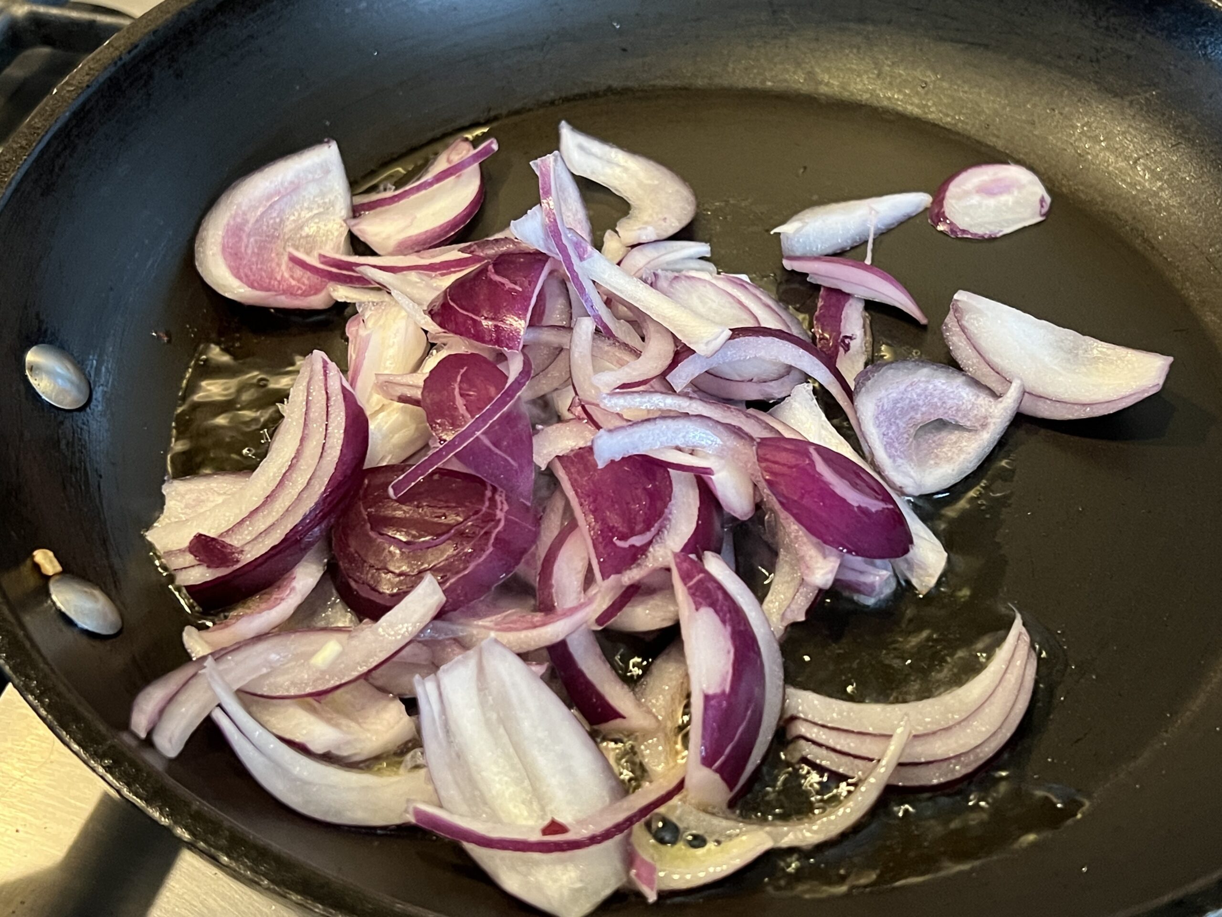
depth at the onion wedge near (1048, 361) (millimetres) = 279
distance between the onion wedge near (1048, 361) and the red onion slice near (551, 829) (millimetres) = 156
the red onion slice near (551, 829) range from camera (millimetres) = 210
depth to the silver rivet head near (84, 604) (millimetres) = 235
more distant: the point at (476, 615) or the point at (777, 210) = point at (777, 210)
